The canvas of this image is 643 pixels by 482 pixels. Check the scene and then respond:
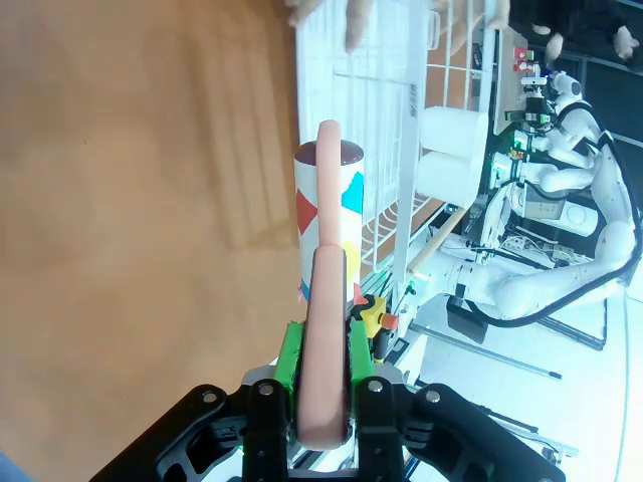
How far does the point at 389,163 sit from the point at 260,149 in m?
0.296

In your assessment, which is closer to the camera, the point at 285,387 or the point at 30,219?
the point at 285,387

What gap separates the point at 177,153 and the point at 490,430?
0.964ft

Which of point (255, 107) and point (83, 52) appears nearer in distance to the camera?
point (83, 52)

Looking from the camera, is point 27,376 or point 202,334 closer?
point 27,376

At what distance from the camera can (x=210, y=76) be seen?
28.7 centimetres

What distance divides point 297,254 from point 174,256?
18.4cm

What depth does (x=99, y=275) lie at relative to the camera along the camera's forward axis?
0.255m

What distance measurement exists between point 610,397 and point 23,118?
384.4cm

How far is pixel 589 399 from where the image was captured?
2.399 m

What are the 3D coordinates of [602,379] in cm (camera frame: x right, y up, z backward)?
(264.9, -124.2, -252.4)

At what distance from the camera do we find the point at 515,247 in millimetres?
4351

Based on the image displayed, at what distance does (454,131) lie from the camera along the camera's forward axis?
0.537 metres

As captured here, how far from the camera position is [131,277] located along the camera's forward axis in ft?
0.922

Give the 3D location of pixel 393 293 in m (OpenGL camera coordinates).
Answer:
(0.207, -0.133, -1.017)

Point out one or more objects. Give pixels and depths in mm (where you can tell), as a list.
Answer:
- rack [393, 150]
- table [132, 201]: 264 mm
- roller [328, 215]: 178 mm

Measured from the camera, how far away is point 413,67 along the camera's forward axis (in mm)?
303

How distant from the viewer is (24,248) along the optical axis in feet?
0.648
